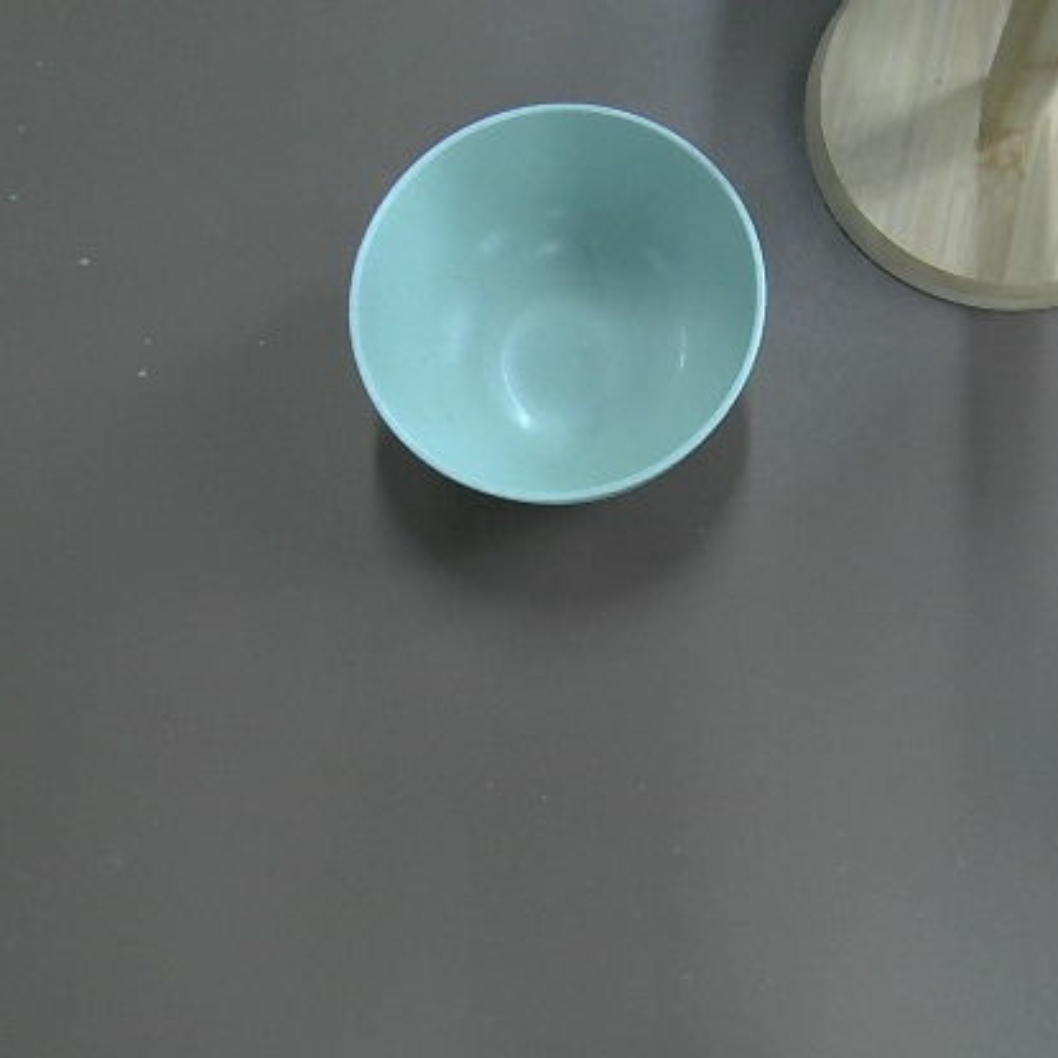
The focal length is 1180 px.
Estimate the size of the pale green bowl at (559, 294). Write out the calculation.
Real span ≈ 13.3 cm
Opposite edges: (350, 303), (763, 303)
Apparent span = 763 − 350 = 413 px
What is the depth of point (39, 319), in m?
0.452
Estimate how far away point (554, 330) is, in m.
0.426
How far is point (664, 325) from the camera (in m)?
0.420
